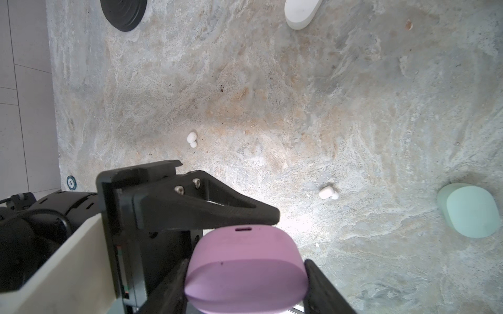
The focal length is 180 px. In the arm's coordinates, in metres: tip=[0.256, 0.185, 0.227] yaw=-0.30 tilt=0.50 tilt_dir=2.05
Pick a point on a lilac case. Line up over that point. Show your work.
Lilac case: pixel (245, 261)
Spot straight below the gripper: (244, 267)
Offset right in the picture ≈ 0.006 m
Offset up in the picture ≈ 0.014 m
Picture right, in the arm's axes = (cos(yaw), sin(yaw)) = (cos(-0.30), sin(-0.30)) = (0.955, -0.296)
Picture up, in the arm's axes = (-sin(yaw), cos(yaw)) = (0.296, 0.955)
Move = offset right × picture right + offset up × picture up = 0.006 × (0.955, -0.296) + 0.014 × (0.296, 0.955) = (0.010, 0.012) m
New position = tip + move = (0.256, 0.185) + (0.010, 0.012) = (0.266, 0.197) m
Distance to move = √(0.010² + 0.012²) = 0.016 m
Lined up already (within 0.02 m)? 0.016 < 0.02, so yes
